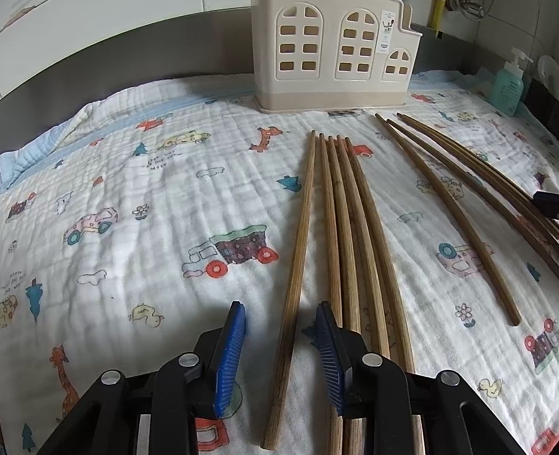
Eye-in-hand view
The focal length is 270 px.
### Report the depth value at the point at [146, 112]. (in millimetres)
276 millimetres

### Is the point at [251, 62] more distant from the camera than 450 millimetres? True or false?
false

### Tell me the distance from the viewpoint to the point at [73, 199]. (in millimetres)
184 millimetres

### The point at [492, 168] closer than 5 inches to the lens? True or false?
false

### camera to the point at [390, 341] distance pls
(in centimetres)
11.5 centimetres

